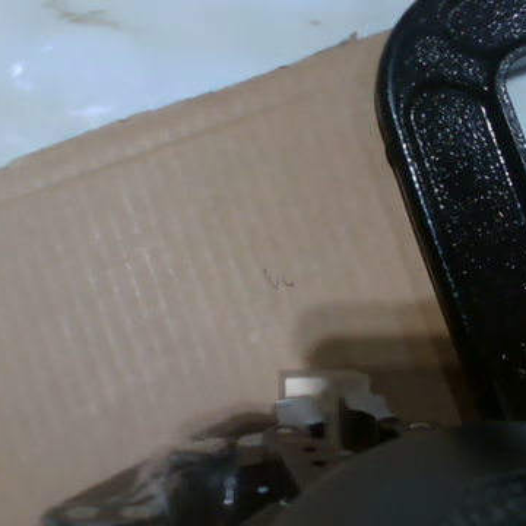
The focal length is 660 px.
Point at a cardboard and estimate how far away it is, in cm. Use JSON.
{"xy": [18, 329], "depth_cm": 26.3}
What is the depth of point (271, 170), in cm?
26.6
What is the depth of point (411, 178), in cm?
25.4
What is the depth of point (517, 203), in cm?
25.4
